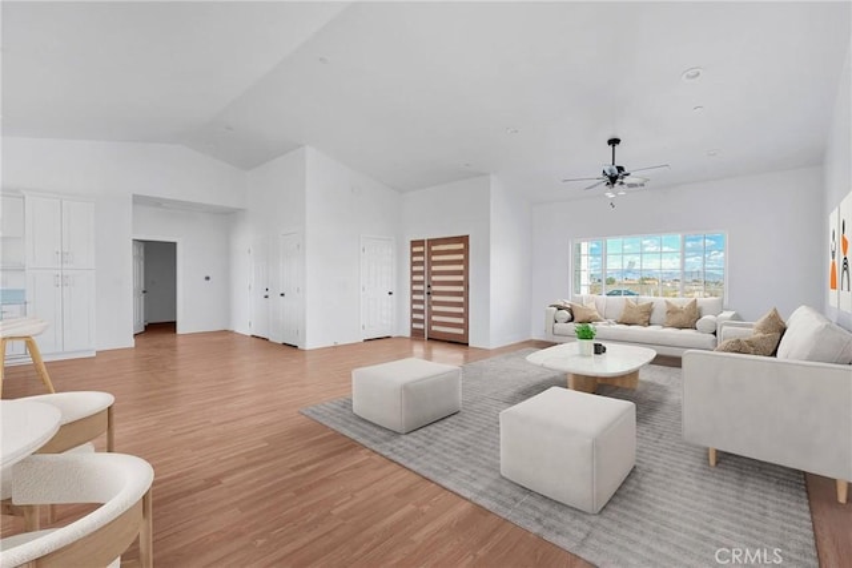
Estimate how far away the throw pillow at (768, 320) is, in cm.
322.9
